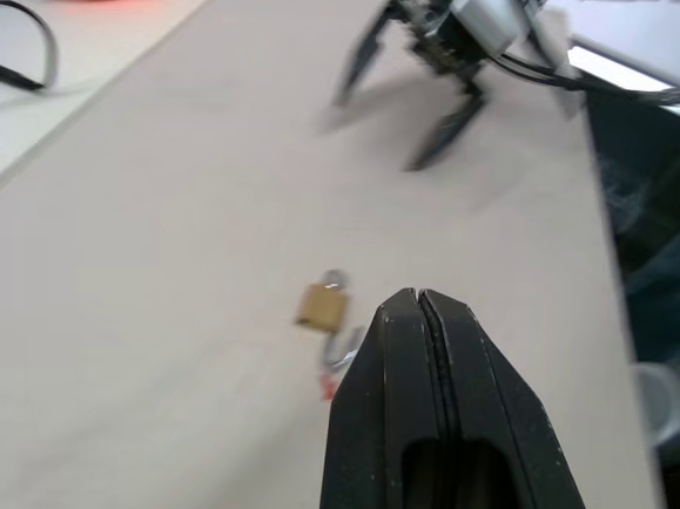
width of the brass padlock seen at 324,300 ... 2 cm.
the brass padlock seen at 324,300 distance from lens ... 25 cm.
